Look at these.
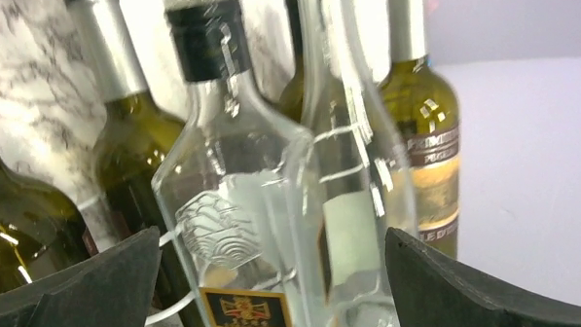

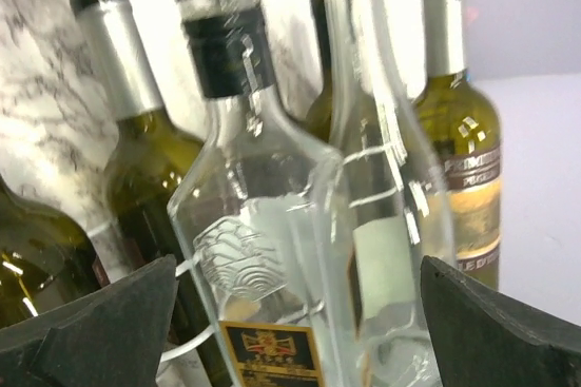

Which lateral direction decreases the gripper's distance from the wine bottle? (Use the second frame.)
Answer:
Right
